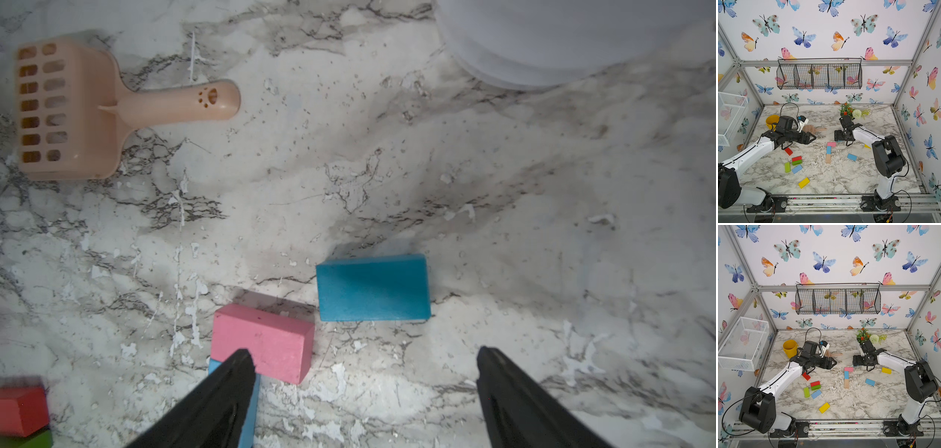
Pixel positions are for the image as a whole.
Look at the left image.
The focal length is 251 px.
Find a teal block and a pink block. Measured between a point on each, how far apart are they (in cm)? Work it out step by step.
Teal block: pixel (372, 287), depth ≈ 13.2 cm
Pink block: pixel (263, 342), depth ≈ 14.6 cm
Difference across the image ≈ 7.1 cm
Depth difference = 14.6 − 13.2 = 1.4 cm
Total distance = √(difference across the image² + depth difference²) = √(7.1² + 1.4²) = 7.2 cm
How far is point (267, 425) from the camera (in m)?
0.163
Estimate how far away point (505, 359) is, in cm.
8.8
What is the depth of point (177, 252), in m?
0.175
